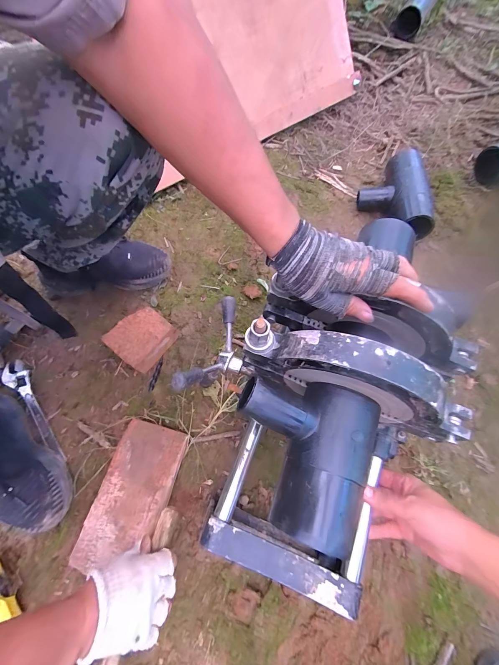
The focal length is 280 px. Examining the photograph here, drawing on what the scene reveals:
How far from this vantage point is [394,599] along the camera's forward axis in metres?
0.478

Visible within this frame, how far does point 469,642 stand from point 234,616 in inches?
15.02

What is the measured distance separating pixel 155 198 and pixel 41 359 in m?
0.484

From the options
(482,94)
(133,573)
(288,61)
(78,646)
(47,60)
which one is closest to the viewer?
(47,60)

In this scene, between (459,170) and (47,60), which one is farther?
(459,170)

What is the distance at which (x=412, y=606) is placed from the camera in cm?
47.5

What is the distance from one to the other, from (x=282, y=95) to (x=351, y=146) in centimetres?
25.8

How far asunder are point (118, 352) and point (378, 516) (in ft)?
1.726

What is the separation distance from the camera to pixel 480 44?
1.175m

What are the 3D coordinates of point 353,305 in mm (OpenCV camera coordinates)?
(113, -29, 309)

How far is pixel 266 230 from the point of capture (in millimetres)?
277

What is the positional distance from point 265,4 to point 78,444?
1.109 m

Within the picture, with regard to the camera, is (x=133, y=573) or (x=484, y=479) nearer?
(x=133, y=573)

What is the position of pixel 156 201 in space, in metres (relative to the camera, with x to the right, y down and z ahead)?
(-0.247, -0.350, 0.757)

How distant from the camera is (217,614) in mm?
462

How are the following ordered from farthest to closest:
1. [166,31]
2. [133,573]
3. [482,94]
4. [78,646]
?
[482,94] > [133,573] > [78,646] > [166,31]

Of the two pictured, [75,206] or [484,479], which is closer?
[75,206]

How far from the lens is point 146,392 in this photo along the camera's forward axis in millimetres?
596

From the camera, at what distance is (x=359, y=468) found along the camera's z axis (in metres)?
0.295

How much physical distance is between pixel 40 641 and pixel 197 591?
0.262 meters

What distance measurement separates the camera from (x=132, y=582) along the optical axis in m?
0.376

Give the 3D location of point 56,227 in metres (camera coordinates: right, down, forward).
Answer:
(-0.262, -0.142, 0.385)

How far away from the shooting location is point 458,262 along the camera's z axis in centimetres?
73.2
